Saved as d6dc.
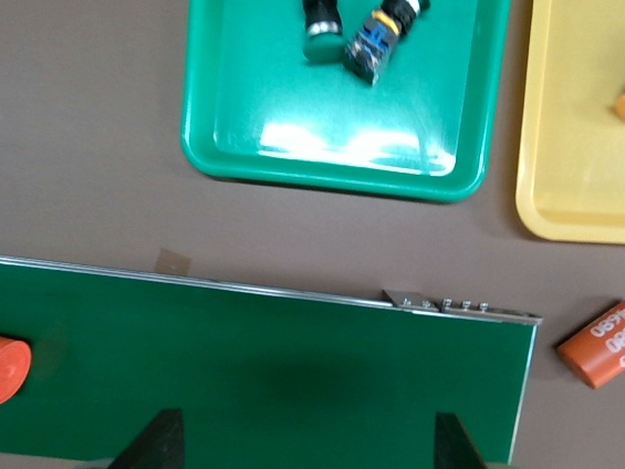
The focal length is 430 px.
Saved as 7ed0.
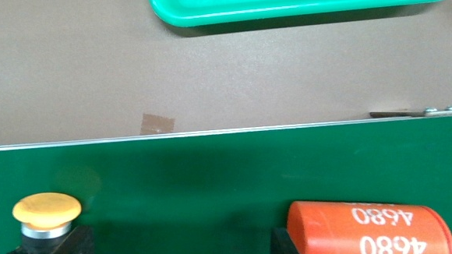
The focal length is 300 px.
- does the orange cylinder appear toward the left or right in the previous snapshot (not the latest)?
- Right
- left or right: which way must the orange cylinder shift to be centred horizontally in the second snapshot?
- Left
